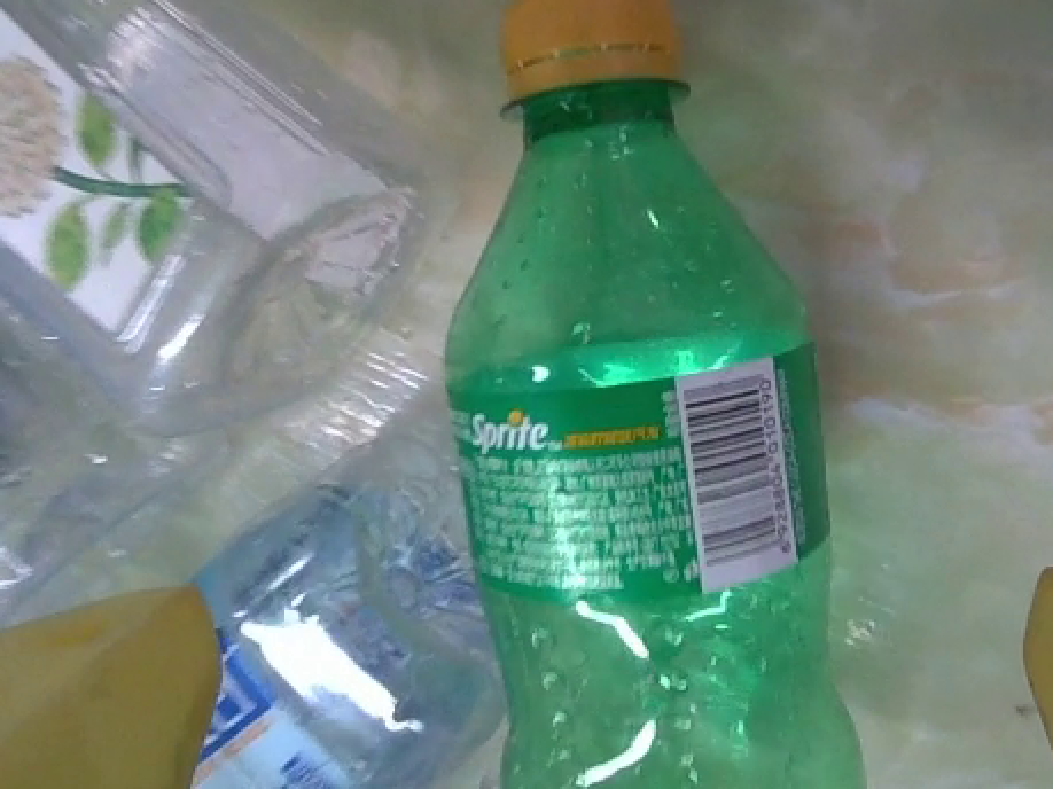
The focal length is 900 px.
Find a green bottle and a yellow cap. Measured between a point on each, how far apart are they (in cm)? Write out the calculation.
Green bottle: at (634, 397), depth ≈ 12.5 cm
Yellow cap: at (583, 30), depth ≈ 14.2 cm
Gap across the image ≈ 5.6 cm
Depth gap = 14.2 - 12.5 = 1.7 cm
Distance = √(gap across the image² + depth gap²) = √(5.6² + 1.7²) = 5.9 cm
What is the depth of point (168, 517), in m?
0.22
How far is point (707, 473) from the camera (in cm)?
12.6
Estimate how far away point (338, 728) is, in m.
0.15
